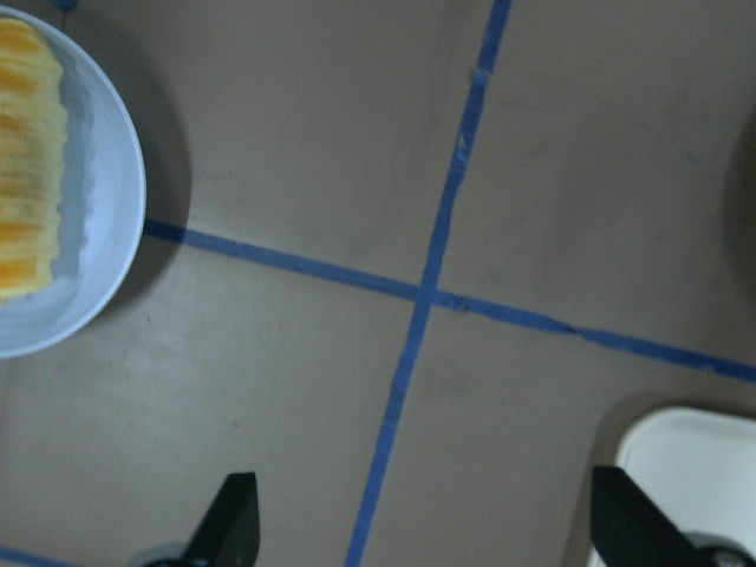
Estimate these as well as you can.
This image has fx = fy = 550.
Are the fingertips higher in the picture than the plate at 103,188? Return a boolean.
False.

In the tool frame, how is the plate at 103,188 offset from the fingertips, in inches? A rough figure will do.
It's 7 inches to the left, 4 inches up and 7 inches forward in the gripper's frame.

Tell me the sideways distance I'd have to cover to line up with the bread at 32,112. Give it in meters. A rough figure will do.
That's 0.20 meters to the left.

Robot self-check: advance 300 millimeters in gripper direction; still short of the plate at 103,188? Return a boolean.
False

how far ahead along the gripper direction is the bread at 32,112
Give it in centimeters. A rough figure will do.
15 centimeters forward.

